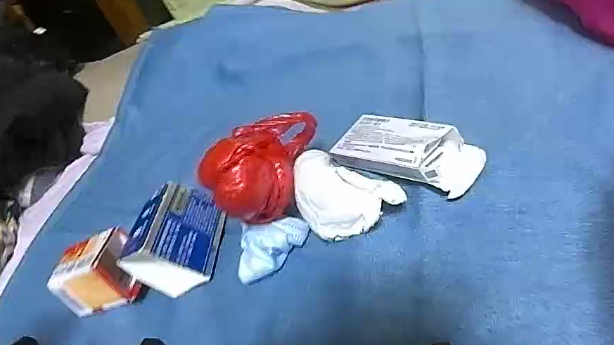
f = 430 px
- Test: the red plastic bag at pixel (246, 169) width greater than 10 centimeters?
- no
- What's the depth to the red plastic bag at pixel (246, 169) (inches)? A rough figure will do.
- 10 inches
